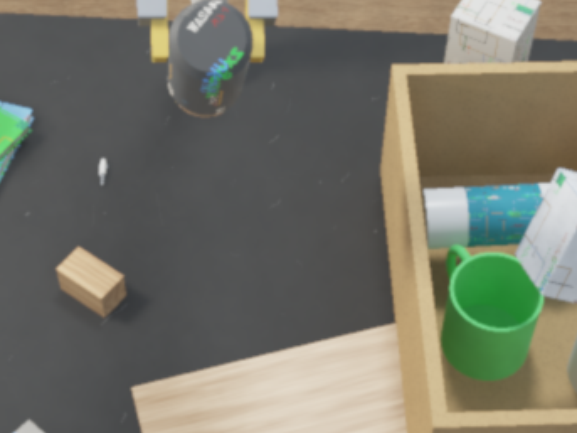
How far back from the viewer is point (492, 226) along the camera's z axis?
4.260 ft

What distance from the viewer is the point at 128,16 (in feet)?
8.632

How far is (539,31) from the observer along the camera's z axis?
103.16 inches

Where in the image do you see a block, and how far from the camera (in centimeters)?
(91, 282), 132.7 centimeters

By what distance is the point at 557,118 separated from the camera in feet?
4.517

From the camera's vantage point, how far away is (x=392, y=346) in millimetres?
1325

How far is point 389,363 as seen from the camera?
1314 millimetres

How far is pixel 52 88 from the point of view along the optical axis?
1.525 m
